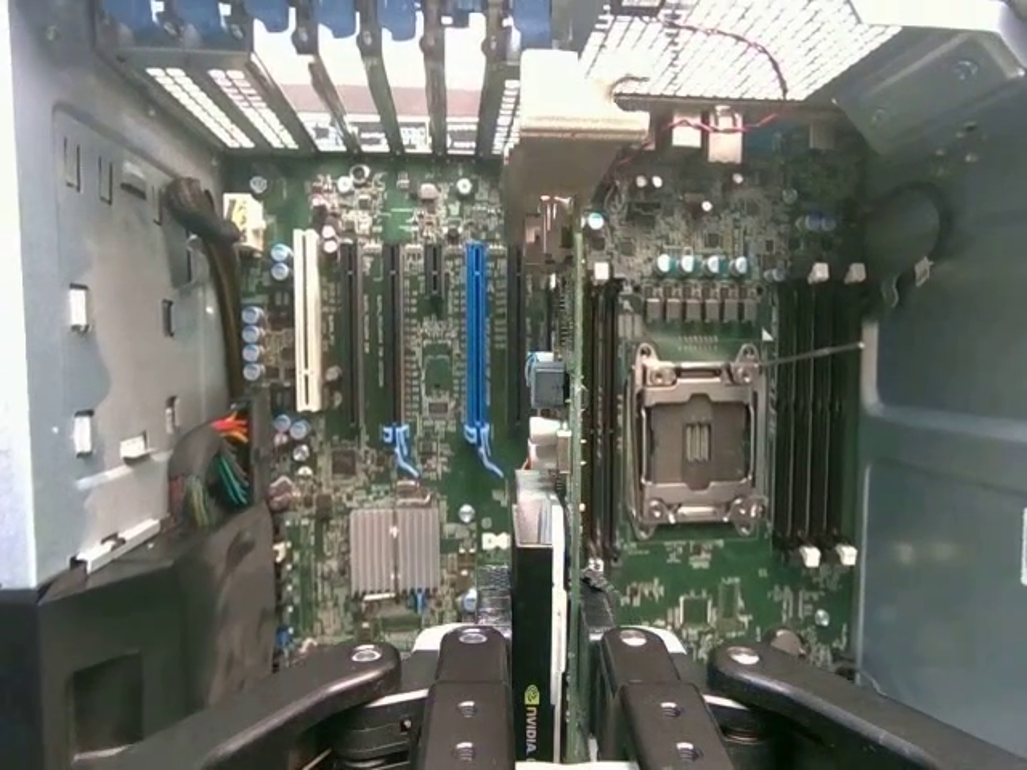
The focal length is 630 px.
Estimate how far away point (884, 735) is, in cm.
8.0
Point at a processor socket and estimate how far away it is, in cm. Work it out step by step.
Pixel: (697, 421)
Edges: (694, 363), (694, 523)
Apparent size = 523 - 363 = 160 px
Actual size ≈ 8.4 cm
Depth = focal length · actual size / apparent size = 630 · 8.4 / 160 = 33.1 cm
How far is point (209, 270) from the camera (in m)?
0.292
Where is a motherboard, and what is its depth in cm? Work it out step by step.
Pixel: (401, 329)
Edges: (270, 392), (853, 396)
Apparent size = √((853 - 270)² + (396 - 392)²) = 583 px
Actual size ≈ 30.4 cm
Depth = focal length · actual size / apparent size = 630 · 30.4 / 583 = 32.9 cm
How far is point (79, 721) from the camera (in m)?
0.181
